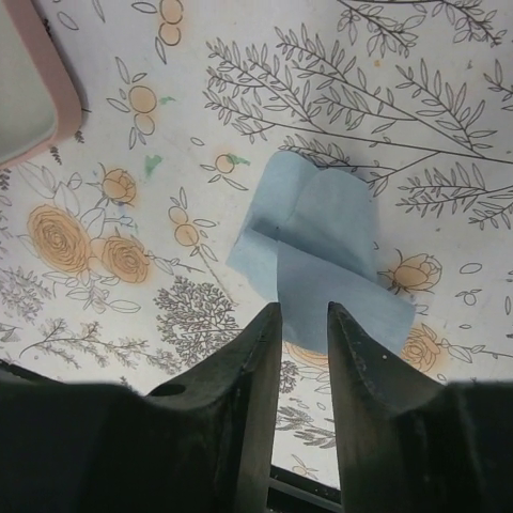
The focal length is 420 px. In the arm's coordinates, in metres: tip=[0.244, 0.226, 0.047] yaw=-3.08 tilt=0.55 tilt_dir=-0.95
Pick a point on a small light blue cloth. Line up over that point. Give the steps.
Small light blue cloth: pixel (304, 248)
Spot straight below the gripper: (318, 288)
Offset right in the picture ≈ -0.008 m
Offset up in the picture ≈ 0.015 m
Picture right, in the arm's axes = (cos(yaw), sin(yaw)) = (cos(-3.08), sin(-3.08)) = (-0.998, -0.062)
Picture up, in the arm's axes = (-sin(yaw), cos(yaw)) = (0.062, -0.998)
Move = offset right × picture right + offset up × picture up = -0.008 × (-0.998, -0.062) + 0.015 × (0.062, -0.998) = (0.009, -0.014) m
New position = tip + move = (0.244, 0.226) + (0.009, -0.014) = (0.253, 0.212) m
Distance to move = √(0.009² + (-0.014)²) = 0.017 m
Lined up before the move (within 0.02 m)? 0.017 < 0.02, so yes
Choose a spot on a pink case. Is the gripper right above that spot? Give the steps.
Pink case: pixel (65, 106)
Spot straight below the gripper: (318, 288)
Offset right in the picture ≈ -0.108 m
Offset up in the picture ≈ 0.069 m
Picture right, in the arm's axes = (cos(yaw), sin(yaw)) = (cos(-3.08), sin(-3.08)) = (-0.998, -0.062)
Picture up, in the arm's axes = (-sin(yaw), cos(yaw)) = (0.062, -0.998)
Move = offset right × picture right + offset up × picture up = -0.108 × (-0.998, -0.062) + 0.069 × (0.062, -0.998) = (0.112, -0.062) m
New position = tip + move = (0.244, 0.226) + (0.112, -0.062) = (0.356, 0.164) m
Distance to move = √(0.112² + (-0.062)²) = 0.128 m
Lined up (within 0.02 m)? 0.128 ≥ 0.02, so no
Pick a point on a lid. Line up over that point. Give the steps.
Lid: pixel (20, 106)
Spot straight below the gripper: (318, 288)
Offset right in the picture ≈ -0.146 m
Offset up in the picture ≈ 0.068 m
Picture right, in the arm's axes = (cos(yaw), sin(yaw)) = (cos(-3.08), sin(-3.08)) = (-0.998, -0.062)
Picture up, in the arm's axes = (-sin(yaw), cos(yaw)) = (0.062, -0.998)
Move = offset right × picture right + offset up × picture up = -0.146 × (-0.998, -0.062) + 0.068 × (0.062, -0.998) = (0.150, -0.059) m
New position = tip + move = (0.244, 0.226) + (0.150, -0.059) = (0.394, 0.167) m
Distance to move = √(0.150² + (-0.059)²) = 0.161 m
Lined up before the move (within 0.02 m)? 0.161 ≥ 0.02, so no
